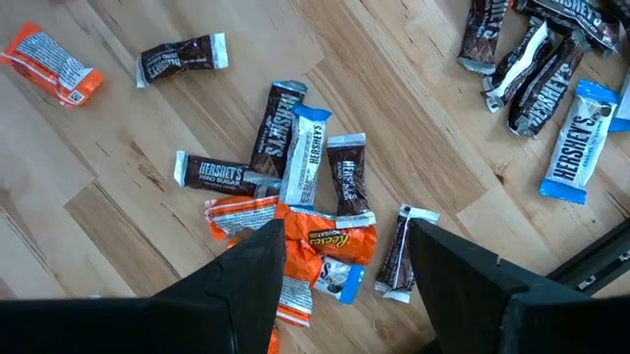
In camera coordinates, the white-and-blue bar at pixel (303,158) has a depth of 25.1 cm.
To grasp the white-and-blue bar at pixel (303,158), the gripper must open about 2.7 cm.
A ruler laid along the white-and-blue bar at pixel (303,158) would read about 7.9 cm.
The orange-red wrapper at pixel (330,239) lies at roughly 25.5 cm from the camera.
